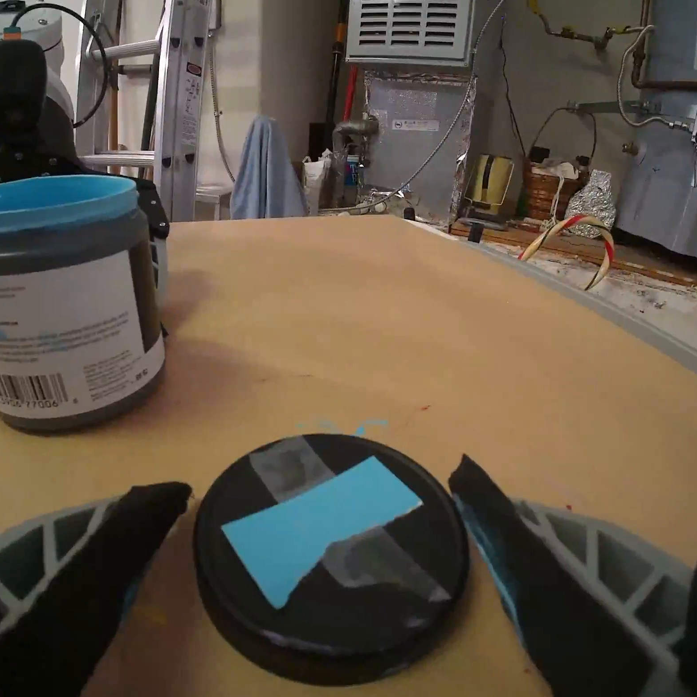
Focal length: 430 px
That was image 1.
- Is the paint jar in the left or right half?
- Left
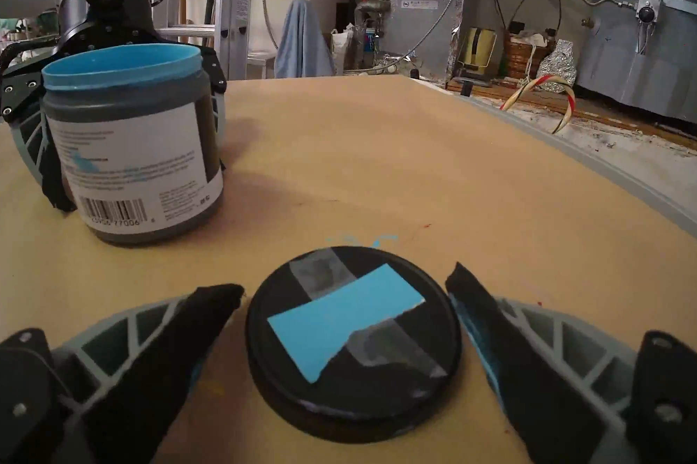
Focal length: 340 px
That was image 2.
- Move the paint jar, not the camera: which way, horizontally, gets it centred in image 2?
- Right
